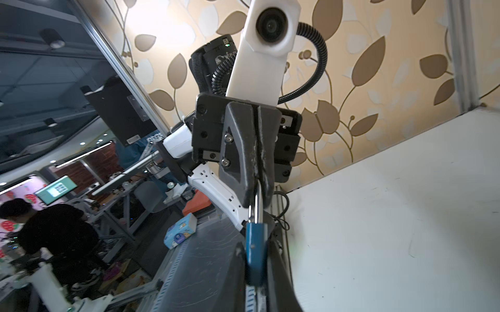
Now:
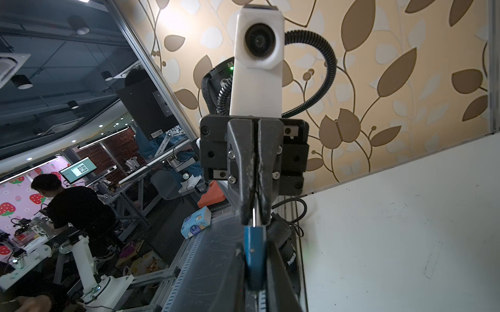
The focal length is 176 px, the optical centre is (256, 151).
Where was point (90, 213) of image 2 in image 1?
[69, 235]
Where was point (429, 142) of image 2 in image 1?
[406, 128]
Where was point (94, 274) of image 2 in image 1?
[65, 297]
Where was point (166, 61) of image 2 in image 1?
[137, 62]
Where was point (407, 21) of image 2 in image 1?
[373, 10]
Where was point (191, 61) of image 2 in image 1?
[164, 60]
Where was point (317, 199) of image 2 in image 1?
[301, 192]
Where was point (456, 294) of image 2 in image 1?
[440, 269]
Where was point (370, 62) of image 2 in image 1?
[343, 52]
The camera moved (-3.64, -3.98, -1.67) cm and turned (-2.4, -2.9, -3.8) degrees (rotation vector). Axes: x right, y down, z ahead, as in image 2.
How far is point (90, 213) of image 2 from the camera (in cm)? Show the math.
Same point in image 1: (69, 235)
Lens distortion: small
With the camera's turn undone = (69, 235) rotated by (2.4, 2.9, 3.8) degrees = (85, 211)
Shift in x = 85 - 90 = -5 px, too small to triangulate
Depth by eye ≈ 195.0 cm
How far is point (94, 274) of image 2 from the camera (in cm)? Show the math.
Same point in image 1: (65, 297)
Lens distortion: small, but non-square pixels can throw off triangulation
Depth by eye ≈ 68.6 cm
